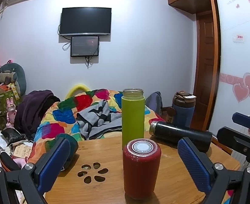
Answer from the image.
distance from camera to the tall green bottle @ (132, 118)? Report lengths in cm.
Approximately 33.5 cm
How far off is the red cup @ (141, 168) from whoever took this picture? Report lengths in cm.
Approximately 17.1 cm
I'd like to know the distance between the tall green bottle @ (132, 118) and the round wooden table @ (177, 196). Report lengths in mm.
Approximately 222 mm
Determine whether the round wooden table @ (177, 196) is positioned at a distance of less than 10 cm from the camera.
No
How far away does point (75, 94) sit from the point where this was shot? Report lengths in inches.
Approximately 74.3 in
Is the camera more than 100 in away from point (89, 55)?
No
